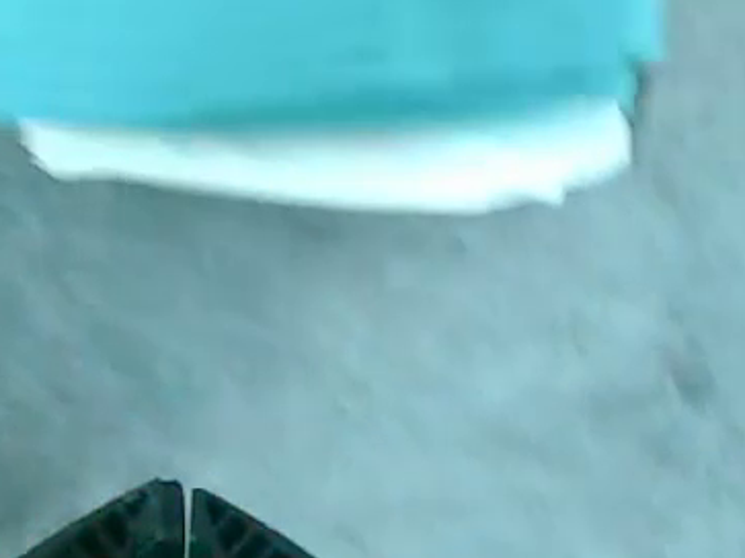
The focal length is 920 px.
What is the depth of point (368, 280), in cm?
26.3
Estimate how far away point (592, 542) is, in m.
0.297
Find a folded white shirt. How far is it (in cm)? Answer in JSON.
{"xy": [327, 167], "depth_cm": 21.3}
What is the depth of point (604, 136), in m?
0.214
